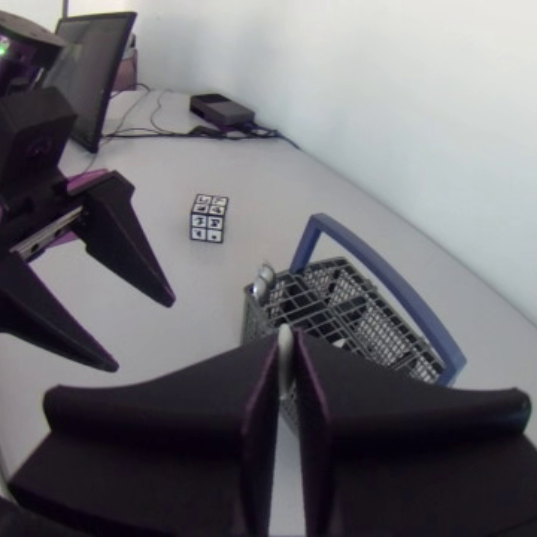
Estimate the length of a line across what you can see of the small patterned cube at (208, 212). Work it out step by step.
True span ≈ 8.0 cm
Edges: (205, 240), (211, 196)
Span in pixels = sqrt((211 - 205)^2 + (240 - 196)^2) = 44 px
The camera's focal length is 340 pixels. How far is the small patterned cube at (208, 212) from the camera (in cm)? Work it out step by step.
Depth = focal length * true span / span in pixels = 340 * 8.0 / 44 = 61.8 cm
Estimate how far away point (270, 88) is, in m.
1.00
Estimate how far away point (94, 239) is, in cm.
19.6
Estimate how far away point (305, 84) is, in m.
0.89
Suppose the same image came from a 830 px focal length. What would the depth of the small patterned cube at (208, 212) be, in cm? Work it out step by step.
Depth = focal length * true span / span in pixels = 830 * 8.0 / 44 = 150.9 cm
